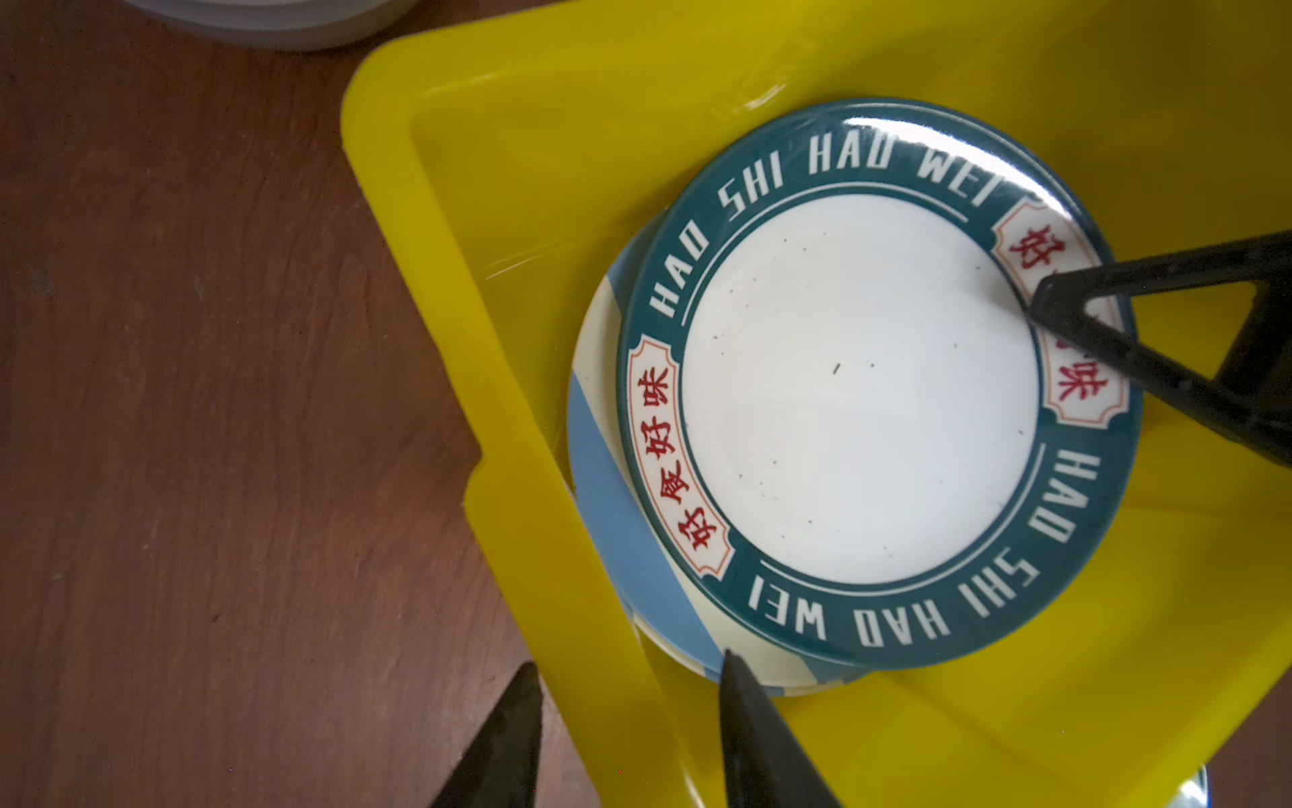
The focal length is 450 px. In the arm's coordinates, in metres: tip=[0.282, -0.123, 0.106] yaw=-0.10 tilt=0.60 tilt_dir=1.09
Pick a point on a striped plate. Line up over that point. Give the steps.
Striped plate: at (615, 503)
Where the gripper would land: (631, 680)
Gap right in the picture: about 0.012 m (as if seen from straight overhead; perspective puts the point's pixel left of the landing spot)
Gap up in the picture: about 0.028 m
Picture right, in the arm's axes = (cos(yaw), sin(yaw)) = (cos(-0.10), sin(-0.10)) = (0.995, -0.100)
Picture up, in the arm's axes = (-sin(yaw), cos(yaw)) = (0.100, 0.995)
Move = gap right * picture right + gap up * picture up = 0.012 * (0.995, -0.100) + 0.028 * (0.100, 0.995) = (0.015, 0.027) m
Goal = tip + move = (0.282, -0.123) + (0.015, 0.027) = (0.297, -0.096) m
Length of the move = sqrt(0.015^2 + 0.027^2) = 0.031 m
Already lined up (within 0.02 m)? 0.031 >= 0.02, so no
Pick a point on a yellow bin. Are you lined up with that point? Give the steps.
Yellow bin: at (490, 349)
Where the gripper would land: (631, 680)
Gap right in the picture: about -0.029 m
Gap up in the picture: about 0.063 m
Picture right, in the arm's axes = (cos(yaw), sin(yaw)) = (cos(-0.10), sin(-0.10)) = (0.995, -0.100)
Picture up, in the arm's axes = (-sin(yaw), cos(yaw)) = (0.100, 0.995)
Move = gap right * picture right + gap up * picture up = -0.029 * (0.995, -0.100) + 0.063 * (0.100, 0.995) = (-0.023, 0.066) m
Goal = tip + move = (0.282, -0.123) + (-0.023, 0.066) = (0.259, -0.057) m
Length of the move = sqrt((-0.023)^2 + 0.066^2) = 0.070 m
Lined up (within 0.02 m)? 0.070 >= 0.02, so no
